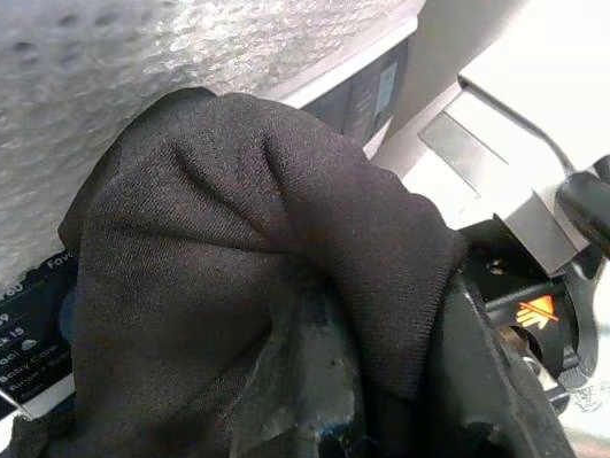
nearer item, point (608, 248) vs point (394, 33): point (608, 248)
camera depth of point (356, 379): 5.9 cm
point (202, 276) depth value: 10.2 cm
lens-to-point (28, 185) distance: 13.1 cm
point (143, 125) depth value: 13.0 cm
